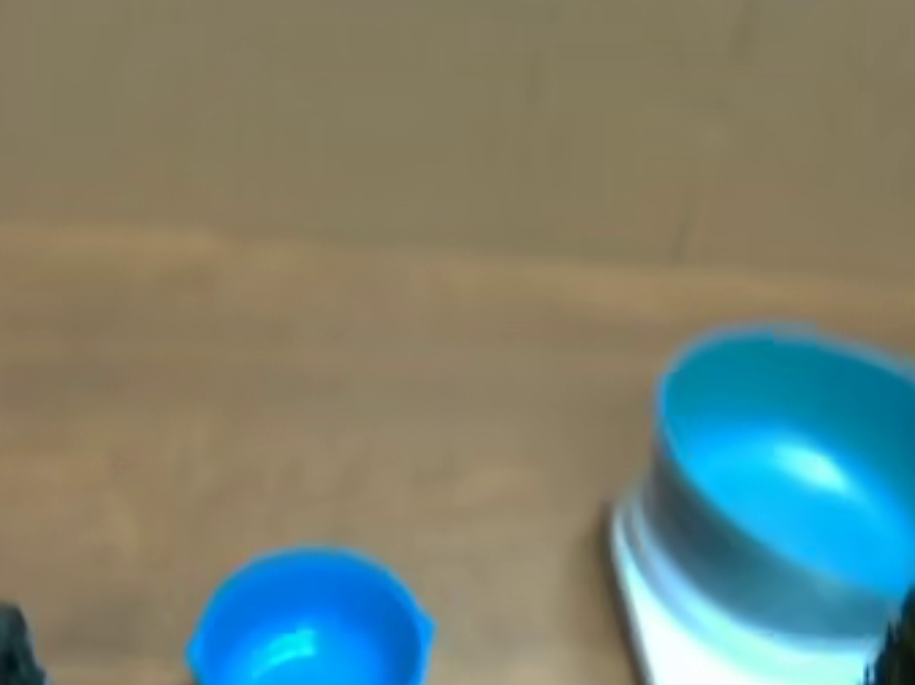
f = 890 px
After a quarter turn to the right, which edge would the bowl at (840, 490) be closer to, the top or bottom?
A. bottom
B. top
A
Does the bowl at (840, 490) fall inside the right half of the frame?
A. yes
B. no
A
